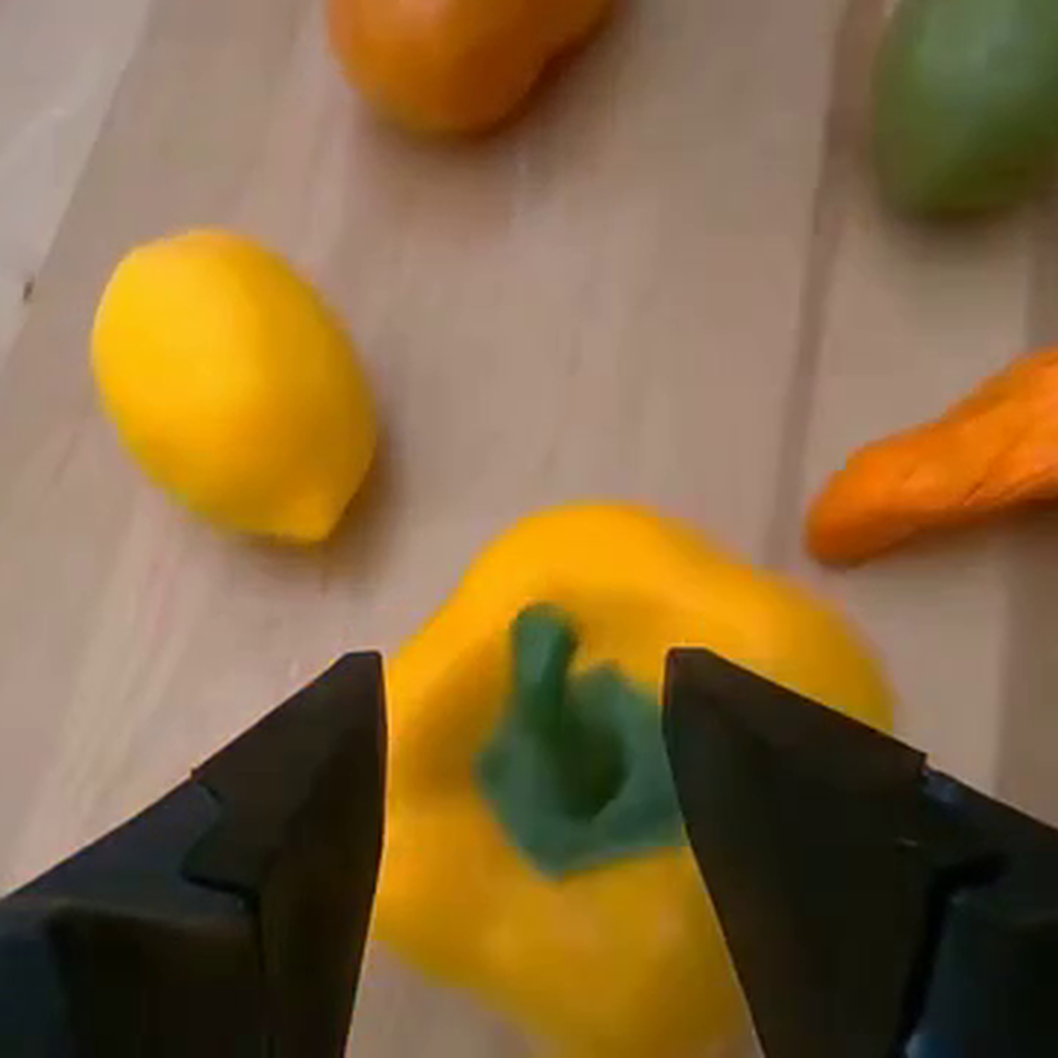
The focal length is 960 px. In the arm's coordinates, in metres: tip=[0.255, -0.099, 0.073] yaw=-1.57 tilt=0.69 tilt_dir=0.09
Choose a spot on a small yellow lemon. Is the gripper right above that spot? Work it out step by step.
Small yellow lemon: pixel (233, 386)
Where the gripper would land: (517, 719)
Error right in the picture ≈ -0.049 m
Error up in the picture ≈ 0.065 m
Picture right, in the arm's axes = (cos(yaw), sin(yaw)) = (cos(-1.57), sin(-1.57)) = (0.001, -1.000)
Picture up, in the arm's axes = (-sin(yaw), cos(yaw)) = (1.000, 0.001)
Move = error right · picture right + error up · picture up = -0.049 · (0.001, -1.000) + 0.065 · (1.000, 0.001) = (0.065, 0.049) m
Target = tip + move = (0.255, -0.099) + (0.065, 0.049) = (0.320, -0.050) m
Length of the move = √(0.065² + 0.049²) = 0.081 m
Lined up (within 0.02 m)? 0.081 ≥ 0.02, so no
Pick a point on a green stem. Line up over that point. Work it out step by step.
Green stem: pixel (615, 747)
Where the gripper would land: (517, 719)
Error right in the picture ≈ 0.013 m
Error up in the picture ≈ -0.003 m
Picture right, in the arm's axes = (cos(yaw), sin(yaw)) = (cos(-1.57), sin(-1.57)) = (0.001, -1.000)
Picture up, in the arm's axes = (-sin(yaw), cos(yaw)) = (1.000, 0.001)
Move = error right · picture right + error up · picture up = 0.013 · (0.001, -1.000) + (-0.003) · (1.000, 0.001) = (-0.003, -0.013) m
Target = tip + move = (0.255, -0.099) + (-0.003, -0.013) = (0.252, -0.112) m
Length of the move = √((-0.003)² + (-0.013)²) = 0.013 m
Lined up to begin with (within 0.02 m)? 0.013 < 0.02, so yes
